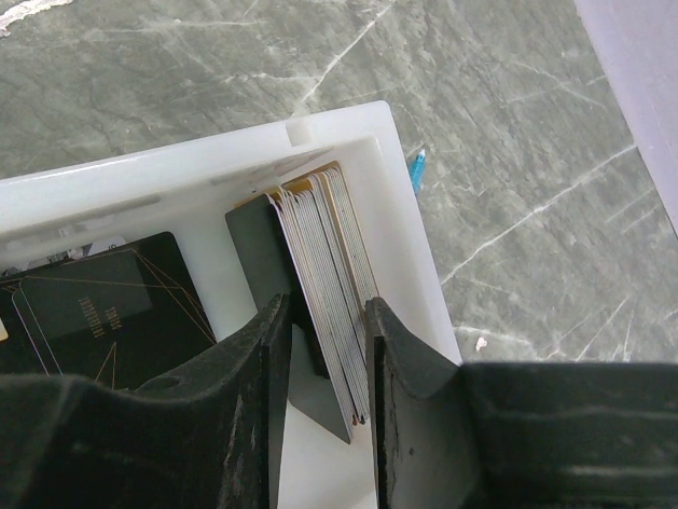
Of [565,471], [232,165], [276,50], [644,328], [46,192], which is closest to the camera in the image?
[565,471]

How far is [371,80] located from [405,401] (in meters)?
0.20

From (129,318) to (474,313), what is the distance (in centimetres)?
19.2

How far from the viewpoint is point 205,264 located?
7.20 inches

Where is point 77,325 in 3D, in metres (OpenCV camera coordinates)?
(-0.091, 0.024, 0.147)

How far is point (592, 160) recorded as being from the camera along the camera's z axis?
13.03 inches

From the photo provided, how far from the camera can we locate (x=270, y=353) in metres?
0.11

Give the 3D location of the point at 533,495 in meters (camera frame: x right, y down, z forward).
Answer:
(0.015, 0.019, 0.033)

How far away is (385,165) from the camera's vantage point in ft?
0.46

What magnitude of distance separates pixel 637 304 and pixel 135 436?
0.42 meters

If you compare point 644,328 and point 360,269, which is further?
point 644,328

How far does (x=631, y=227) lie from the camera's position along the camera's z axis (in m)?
0.36

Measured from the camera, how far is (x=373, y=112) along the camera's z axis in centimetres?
13.6

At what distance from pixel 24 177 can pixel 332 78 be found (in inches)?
6.34

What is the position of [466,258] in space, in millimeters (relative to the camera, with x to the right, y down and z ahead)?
(78, 2, 259)

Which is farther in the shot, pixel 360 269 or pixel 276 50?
pixel 276 50

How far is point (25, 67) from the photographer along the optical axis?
15.5 cm

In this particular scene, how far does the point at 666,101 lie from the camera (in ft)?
1.15

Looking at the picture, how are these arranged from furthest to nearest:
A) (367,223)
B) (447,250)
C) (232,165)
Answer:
1. (447,250)
2. (367,223)
3. (232,165)

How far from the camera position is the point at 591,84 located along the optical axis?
33.5 cm

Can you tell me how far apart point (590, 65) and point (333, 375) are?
0.34 metres

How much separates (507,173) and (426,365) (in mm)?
232
